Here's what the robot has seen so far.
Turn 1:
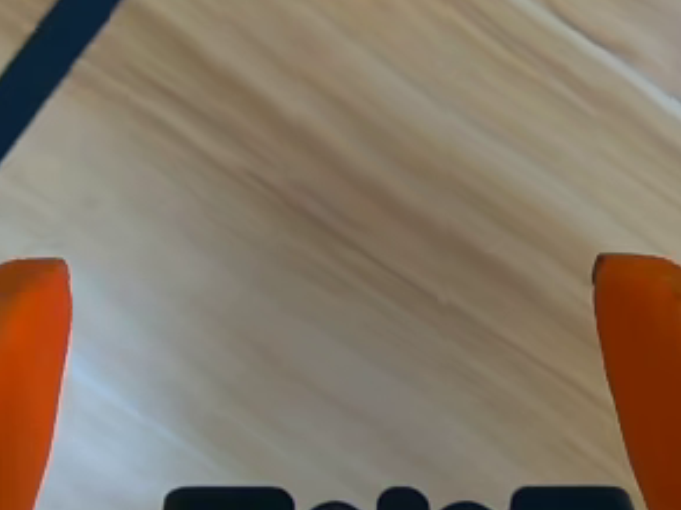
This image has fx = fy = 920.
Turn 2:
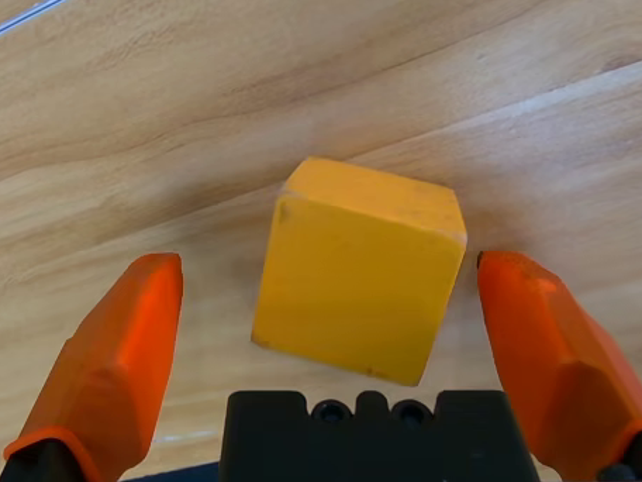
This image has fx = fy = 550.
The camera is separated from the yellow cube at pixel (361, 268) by 116 mm.
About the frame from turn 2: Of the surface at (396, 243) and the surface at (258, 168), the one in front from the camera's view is the surface at (396, 243).
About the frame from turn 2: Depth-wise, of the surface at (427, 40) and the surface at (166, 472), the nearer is the surface at (427, 40).
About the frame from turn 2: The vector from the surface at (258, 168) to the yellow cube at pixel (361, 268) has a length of 52 mm.
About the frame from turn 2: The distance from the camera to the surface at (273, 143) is 149 mm.
